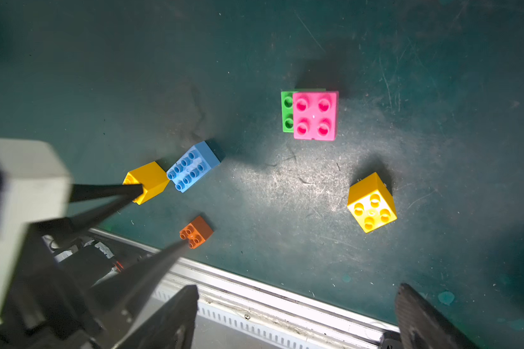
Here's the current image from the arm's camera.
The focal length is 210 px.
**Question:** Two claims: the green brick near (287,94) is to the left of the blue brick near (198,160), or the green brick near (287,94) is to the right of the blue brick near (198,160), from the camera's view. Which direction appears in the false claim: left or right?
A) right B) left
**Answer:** B) left

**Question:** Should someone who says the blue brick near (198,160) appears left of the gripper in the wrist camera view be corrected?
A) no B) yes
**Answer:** A) no

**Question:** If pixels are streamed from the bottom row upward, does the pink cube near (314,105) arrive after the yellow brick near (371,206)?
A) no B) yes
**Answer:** B) yes

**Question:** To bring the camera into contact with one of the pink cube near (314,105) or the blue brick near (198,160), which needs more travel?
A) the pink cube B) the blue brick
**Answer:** B) the blue brick

